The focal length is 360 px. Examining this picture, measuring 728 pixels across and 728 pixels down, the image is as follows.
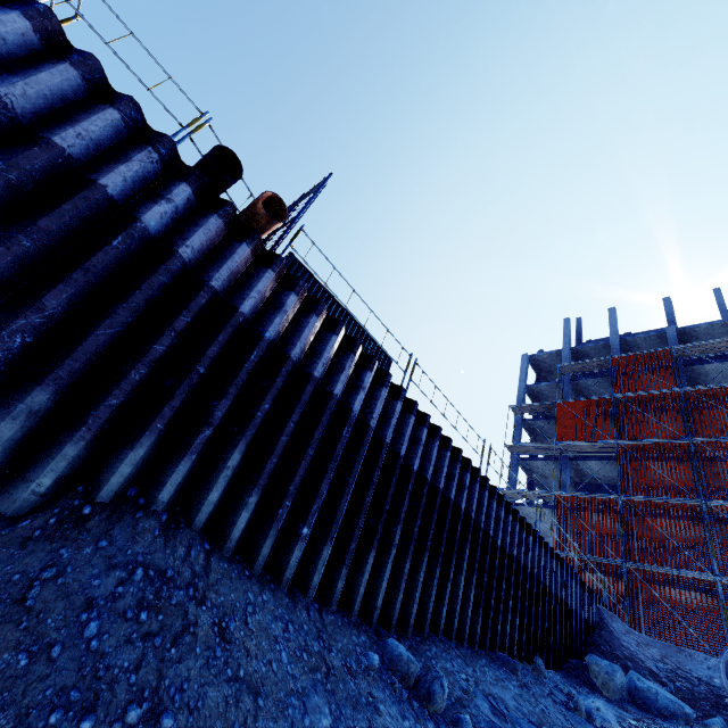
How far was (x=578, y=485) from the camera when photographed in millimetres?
31047

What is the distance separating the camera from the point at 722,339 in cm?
2575

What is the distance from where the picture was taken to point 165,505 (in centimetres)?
395

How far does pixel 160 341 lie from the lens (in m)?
4.18

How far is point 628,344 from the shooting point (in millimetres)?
33094

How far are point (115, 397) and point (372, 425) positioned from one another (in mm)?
3972

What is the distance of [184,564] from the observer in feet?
12.1

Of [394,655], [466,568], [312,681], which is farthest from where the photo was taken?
[466,568]

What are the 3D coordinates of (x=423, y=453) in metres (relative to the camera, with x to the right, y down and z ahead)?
(1.28, 1.91, 7.79)

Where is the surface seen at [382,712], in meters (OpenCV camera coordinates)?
(0.22, 4.02, 4.20)

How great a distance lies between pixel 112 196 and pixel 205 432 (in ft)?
9.50

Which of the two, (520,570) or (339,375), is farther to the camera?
(520,570)

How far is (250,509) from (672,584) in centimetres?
2769

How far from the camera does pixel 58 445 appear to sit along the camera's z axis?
11.2 feet

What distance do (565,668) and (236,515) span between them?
12.3 metres

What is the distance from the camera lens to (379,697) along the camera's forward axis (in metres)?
4.41

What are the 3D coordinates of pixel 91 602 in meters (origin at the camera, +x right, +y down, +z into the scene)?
(-2.15, 1.88, 2.87)

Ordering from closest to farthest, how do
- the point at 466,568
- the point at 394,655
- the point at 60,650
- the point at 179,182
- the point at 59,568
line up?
the point at 60,650 < the point at 59,568 < the point at 179,182 < the point at 394,655 < the point at 466,568

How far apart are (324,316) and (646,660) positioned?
1641 centimetres

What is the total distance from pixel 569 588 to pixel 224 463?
13.3 metres

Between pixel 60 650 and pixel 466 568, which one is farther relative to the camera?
pixel 466 568

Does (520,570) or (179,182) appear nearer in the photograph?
(179,182)

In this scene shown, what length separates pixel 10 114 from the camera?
11.8 feet
